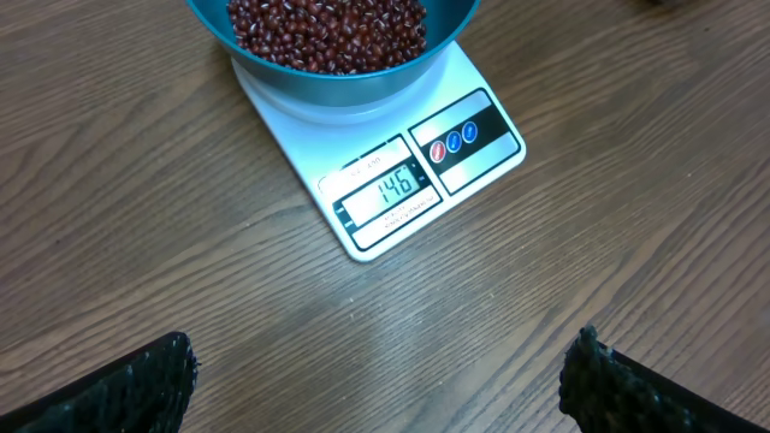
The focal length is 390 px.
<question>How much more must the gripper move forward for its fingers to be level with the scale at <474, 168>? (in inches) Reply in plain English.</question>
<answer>Projected onto the approach axis, the distance from the fingertips to the scale at <474, 168> comes to 7.6in.</answer>
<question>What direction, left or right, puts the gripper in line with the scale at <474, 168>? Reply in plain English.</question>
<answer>From the hand's current position, the scale at <474, 168> is to the right.</answer>
